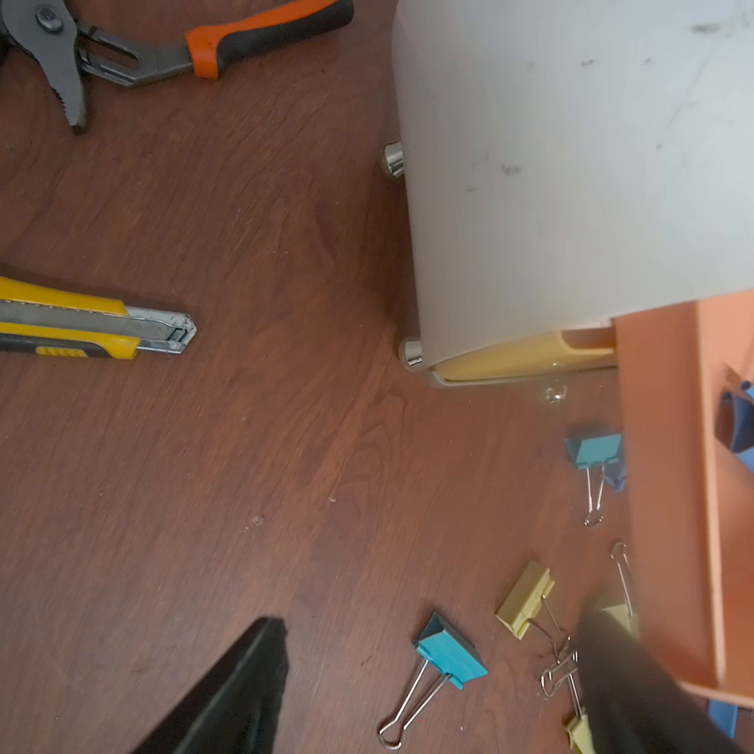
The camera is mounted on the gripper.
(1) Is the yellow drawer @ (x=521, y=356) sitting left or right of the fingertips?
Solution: Right
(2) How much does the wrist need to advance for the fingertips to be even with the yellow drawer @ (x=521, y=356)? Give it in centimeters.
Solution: 7.7 cm
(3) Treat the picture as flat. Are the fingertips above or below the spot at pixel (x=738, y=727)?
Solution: Above
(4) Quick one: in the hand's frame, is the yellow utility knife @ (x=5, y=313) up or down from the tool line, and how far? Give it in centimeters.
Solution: Up: 3.0 cm
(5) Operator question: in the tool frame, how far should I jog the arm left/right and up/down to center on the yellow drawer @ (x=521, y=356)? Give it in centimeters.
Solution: Right: 3.0 cm, up: 2.9 cm
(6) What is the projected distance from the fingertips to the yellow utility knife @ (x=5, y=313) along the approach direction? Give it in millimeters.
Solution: 122 mm
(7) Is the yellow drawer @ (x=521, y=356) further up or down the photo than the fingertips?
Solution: Up
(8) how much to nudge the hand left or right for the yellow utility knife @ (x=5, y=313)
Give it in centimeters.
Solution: Left: 19.4 cm
